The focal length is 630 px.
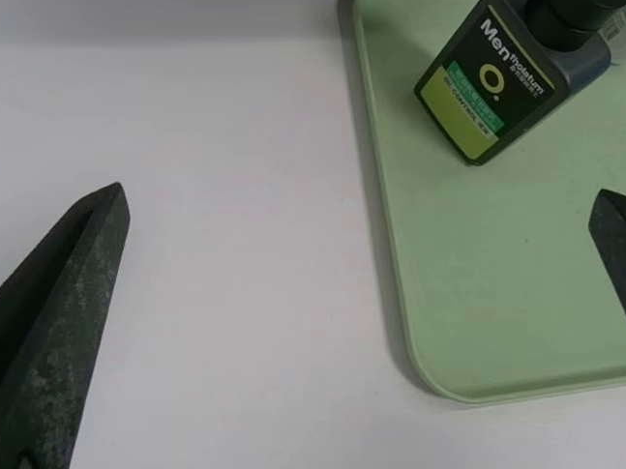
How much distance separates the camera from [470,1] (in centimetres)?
41.0

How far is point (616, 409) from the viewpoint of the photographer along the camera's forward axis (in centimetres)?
34.9

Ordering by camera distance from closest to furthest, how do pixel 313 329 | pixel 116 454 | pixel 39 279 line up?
1. pixel 39 279
2. pixel 116 454
3. pixel 313 329

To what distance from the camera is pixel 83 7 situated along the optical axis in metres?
0.350

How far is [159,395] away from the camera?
0.298 m

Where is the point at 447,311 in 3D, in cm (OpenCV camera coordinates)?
(7.3, 4.2, 34.2)

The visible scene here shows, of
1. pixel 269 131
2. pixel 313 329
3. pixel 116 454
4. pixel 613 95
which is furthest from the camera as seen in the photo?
pixel 613 95

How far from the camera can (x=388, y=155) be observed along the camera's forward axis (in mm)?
363

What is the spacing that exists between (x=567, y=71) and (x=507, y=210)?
10.8 cm

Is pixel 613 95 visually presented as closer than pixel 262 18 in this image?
No

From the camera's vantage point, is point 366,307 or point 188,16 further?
point 188,16

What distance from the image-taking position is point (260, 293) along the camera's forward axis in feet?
1.063

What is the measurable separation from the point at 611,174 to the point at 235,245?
0.796 feet

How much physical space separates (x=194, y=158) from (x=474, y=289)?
17.1 cm

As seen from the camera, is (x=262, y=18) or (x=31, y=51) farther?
(x=262, y=18)

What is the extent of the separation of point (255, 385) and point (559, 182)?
0.222 meters

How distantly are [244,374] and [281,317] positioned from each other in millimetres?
34

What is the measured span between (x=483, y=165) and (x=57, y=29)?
257mm

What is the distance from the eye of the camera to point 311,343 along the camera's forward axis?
322mm

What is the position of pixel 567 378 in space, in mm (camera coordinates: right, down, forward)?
(141, 80, 347)

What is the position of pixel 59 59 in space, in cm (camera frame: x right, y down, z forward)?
(-13.8, -9.6, 33.7)

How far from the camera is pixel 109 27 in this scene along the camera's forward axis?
349 mm

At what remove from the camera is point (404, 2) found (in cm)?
39.7
